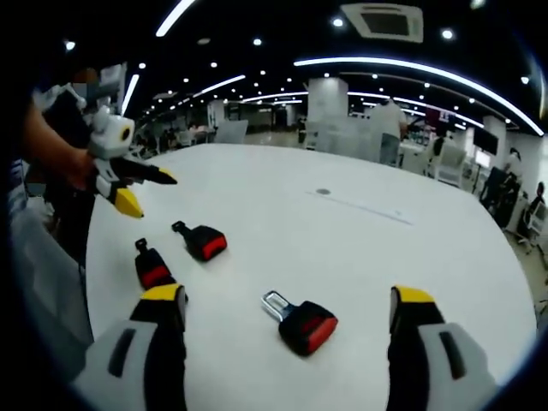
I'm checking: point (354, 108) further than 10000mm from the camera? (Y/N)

N

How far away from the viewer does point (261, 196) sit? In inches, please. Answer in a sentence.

Looking through the camera, point (261, 196) is about 18.9in away.

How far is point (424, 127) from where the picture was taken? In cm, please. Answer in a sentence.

The depth of point (424, 127) is 388.5cm.

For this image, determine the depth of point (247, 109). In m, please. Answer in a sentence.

From the lens, point (247, 109) is about 5.485m away.

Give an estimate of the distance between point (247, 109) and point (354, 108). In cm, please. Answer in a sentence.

Measured point to point, point (247, 109) and point (354, 108) are 373.5cm apart.

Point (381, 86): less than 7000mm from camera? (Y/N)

Y

